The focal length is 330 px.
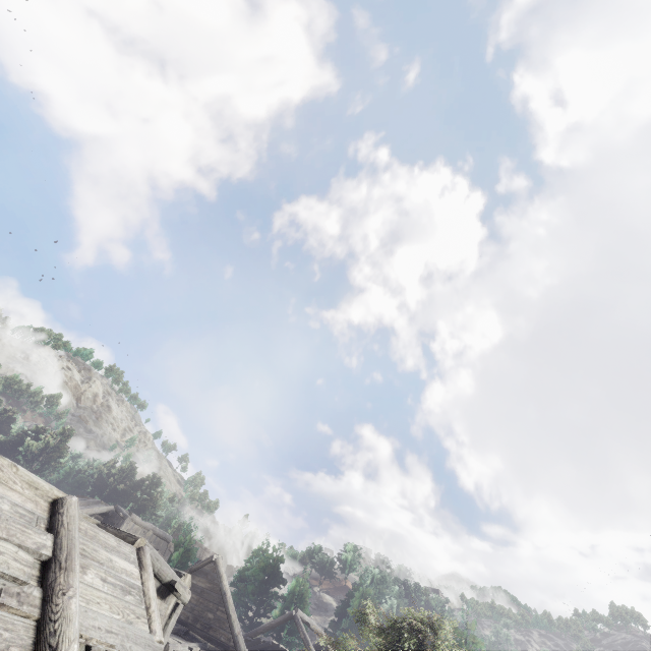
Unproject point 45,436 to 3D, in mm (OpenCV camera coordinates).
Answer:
(-46518, 18489, 54031)

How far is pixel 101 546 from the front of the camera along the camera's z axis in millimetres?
7398

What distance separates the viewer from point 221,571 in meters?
17.2

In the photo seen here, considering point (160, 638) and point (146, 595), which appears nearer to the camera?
point (160, 638)

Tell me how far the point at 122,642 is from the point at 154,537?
2437 centimetres

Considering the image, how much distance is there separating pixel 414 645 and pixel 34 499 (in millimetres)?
12847

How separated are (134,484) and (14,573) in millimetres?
81548

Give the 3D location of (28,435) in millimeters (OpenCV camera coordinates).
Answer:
(-49902, 18574, 54781)

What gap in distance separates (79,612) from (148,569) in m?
3.03

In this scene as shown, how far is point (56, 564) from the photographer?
576 centimetres

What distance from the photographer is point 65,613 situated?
5.01m

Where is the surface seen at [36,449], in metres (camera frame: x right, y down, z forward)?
(-47.09, 20.11, 52.97)

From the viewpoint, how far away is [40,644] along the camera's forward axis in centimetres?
461

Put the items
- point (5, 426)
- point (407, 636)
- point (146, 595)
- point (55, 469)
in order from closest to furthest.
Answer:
1. point (146, 595)
2. point (407, 636)
3. point (55, 469)
4. point (5, 426)

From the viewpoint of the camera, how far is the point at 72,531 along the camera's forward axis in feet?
21.4

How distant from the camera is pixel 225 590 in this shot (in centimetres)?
1631

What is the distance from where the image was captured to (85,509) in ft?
78.4

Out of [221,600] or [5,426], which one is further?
[5,426]

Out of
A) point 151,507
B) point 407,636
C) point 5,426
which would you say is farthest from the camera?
point 151,507

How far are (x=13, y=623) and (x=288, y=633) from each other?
34373mm

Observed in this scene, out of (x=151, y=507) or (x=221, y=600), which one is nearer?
(x=221, y=600)

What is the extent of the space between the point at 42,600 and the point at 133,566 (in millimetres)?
2971

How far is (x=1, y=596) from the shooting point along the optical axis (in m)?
4.71
